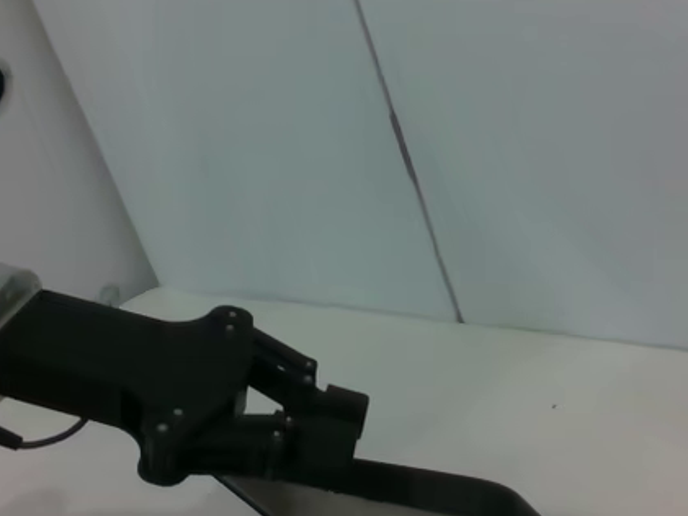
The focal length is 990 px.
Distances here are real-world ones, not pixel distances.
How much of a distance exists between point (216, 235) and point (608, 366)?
388 mm

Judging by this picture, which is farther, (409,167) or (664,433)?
(409,167)

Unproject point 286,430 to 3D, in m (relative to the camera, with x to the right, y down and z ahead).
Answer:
(-0.022, 0.066, 0.381)

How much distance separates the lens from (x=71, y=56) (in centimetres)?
88.1

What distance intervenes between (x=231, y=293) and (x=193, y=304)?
4.1 cm

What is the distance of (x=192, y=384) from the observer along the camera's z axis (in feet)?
1.243

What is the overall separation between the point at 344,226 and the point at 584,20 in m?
0.261

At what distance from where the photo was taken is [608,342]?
58.1 cm

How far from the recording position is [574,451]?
1.617 ft

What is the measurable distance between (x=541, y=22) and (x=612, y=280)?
0.150m

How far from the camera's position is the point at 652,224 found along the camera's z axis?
521 millimetres

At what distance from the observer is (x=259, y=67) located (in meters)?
0.700

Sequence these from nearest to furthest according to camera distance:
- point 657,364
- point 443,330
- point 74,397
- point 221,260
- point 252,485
point 74,397, point 252,485, point 657,364, point 443,330, point 221,260

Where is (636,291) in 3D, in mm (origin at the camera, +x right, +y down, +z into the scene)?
(162, 19, 550)

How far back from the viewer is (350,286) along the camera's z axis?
732 mm

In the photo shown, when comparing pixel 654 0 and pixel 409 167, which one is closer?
pixel 654 0

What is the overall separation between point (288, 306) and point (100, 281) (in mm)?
267

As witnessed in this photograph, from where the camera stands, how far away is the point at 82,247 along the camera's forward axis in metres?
0.951

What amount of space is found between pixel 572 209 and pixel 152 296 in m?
0.493

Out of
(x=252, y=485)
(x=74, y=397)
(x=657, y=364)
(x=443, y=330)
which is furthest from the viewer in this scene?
(x=443, y=330)

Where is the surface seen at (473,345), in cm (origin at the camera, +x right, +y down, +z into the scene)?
(8.2, 5.5, 62.6)

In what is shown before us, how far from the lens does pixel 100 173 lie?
0.963 metres

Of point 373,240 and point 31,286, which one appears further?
point 373,240
